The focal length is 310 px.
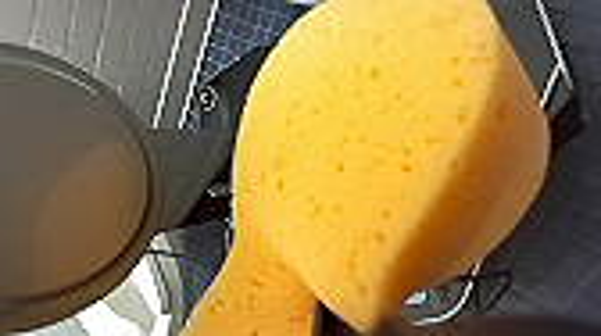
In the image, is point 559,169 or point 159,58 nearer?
point 559,169

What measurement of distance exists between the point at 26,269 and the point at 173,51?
49.29 inches

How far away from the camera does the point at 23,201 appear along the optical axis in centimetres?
13.5

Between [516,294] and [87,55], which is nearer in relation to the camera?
[516,294]

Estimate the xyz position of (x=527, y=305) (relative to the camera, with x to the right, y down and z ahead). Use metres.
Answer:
(0.482, 0.276, 0.634)

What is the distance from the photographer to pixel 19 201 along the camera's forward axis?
0.442ft

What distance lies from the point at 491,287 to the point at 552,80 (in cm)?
41.5

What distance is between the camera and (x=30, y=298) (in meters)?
0.13

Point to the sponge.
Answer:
[384,155]

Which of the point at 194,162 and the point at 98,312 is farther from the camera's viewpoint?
the point at 98,312

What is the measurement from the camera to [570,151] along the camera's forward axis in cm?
58.1

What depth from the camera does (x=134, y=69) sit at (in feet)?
3.75

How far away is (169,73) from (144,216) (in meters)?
1.23

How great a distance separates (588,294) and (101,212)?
2.662 ft

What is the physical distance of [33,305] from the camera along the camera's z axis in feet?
0.43

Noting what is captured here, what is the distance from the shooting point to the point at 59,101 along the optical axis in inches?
6.07

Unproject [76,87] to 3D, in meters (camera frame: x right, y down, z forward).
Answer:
(-0.112, -0.044, 0.162)

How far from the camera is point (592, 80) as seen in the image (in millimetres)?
558
